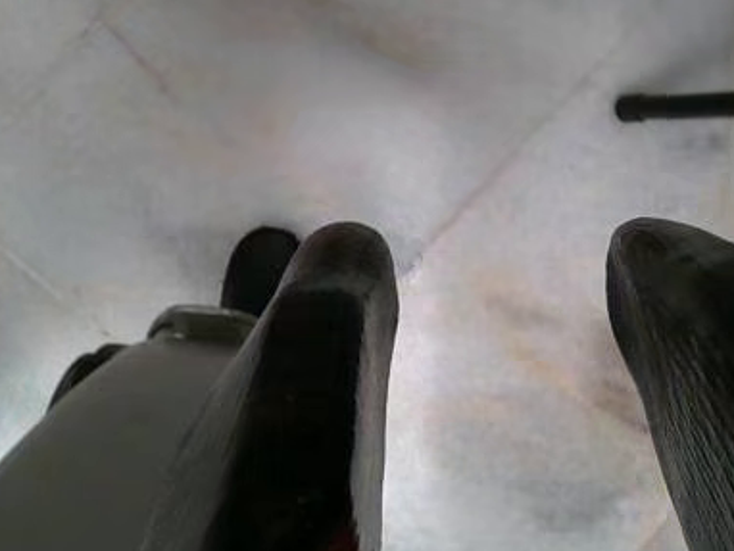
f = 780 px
(1) How far is it from the spot at pixel (487, 258) over to the spot at pixel (615, 73)? Give it in mm.
Solution: Approximately 188 mm
(2) Tell me the distance between the spot at pixel (517, 25) and the spot at pixel (508, 60). Give it in mm.
Solution: Approximately 29 mm
(3) For this image, determine the depth of the spot at pixel (554, 473). Give it in mm.
Solution: Approximately 669 mm
(4) Distance of the spot at pixel (615, 73) from the lens? Give it in mm.
Solution: Approximately 618 mm
(5) Depth reading at the spot at pixel (415, 486)? Give it in mm.
Solution: Approximately 668 mm
(6) distance from camera to the spot at pixel (517, 25)? Give it in mm.
Solution: Approximately 609 mm
(7) Next, the distance between the spot at pixel (554, 473) and the spot at pixel (415, 486). Give it in mm.
Solution: Approximately 118 mm
